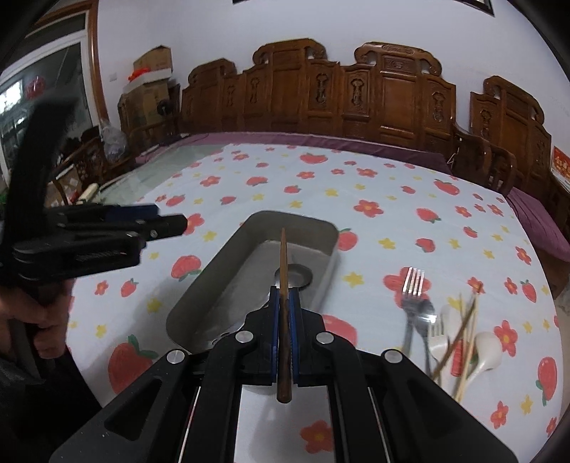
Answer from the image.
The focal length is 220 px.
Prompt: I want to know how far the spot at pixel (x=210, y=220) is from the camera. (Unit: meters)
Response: around 0.393 meters

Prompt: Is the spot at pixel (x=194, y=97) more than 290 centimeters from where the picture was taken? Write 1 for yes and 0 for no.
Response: 0

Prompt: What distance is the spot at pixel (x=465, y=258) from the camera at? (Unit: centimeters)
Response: around 26.9 centimeters

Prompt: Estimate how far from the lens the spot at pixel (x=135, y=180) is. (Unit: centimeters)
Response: around 65.0 centimeters

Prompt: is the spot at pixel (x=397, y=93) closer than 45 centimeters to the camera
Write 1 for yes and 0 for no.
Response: 0

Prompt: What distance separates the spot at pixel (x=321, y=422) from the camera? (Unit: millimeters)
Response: around 145 millimeters

